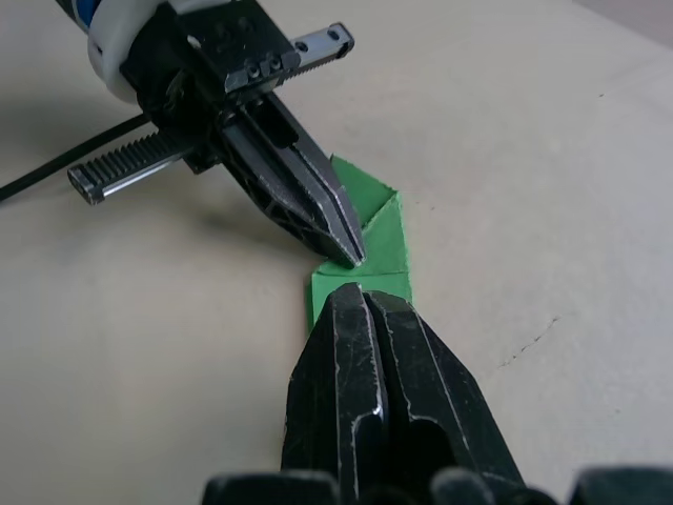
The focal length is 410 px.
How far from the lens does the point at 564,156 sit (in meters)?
0.19

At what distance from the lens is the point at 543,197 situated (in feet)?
0.57

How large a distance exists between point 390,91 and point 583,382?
16.7cm

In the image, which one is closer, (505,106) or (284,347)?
(284,347)

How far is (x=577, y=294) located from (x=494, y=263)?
0.100ft

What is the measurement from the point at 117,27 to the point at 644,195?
8.57 inches

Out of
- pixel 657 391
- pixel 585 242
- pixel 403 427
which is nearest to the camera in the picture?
pixel 403 427

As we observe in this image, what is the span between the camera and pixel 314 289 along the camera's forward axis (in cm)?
15.4

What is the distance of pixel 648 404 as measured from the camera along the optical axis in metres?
0.12

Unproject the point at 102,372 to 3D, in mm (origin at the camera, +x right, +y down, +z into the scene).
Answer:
(-83, 44, 145)

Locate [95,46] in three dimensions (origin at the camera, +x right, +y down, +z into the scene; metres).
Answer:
(-0.090, -0.075, 0.151)

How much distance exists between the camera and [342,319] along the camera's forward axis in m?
0.07

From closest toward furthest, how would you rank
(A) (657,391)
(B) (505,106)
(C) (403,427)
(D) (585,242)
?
(C) (403,427) < (A) (657,391) < (D) (585,242) < (B) (505,106)

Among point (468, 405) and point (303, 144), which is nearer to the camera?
point (468, 405)

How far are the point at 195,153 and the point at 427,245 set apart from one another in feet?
0.32

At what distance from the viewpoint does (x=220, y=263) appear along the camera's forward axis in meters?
0.17

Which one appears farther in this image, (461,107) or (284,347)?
(461,107)

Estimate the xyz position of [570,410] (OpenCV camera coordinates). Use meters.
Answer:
(0.071, 0.049, 0.125)

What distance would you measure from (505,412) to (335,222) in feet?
0.28

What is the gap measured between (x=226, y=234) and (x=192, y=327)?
43mm

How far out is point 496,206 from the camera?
173 millimetres

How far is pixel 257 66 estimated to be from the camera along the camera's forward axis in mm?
141

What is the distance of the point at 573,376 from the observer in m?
0.13
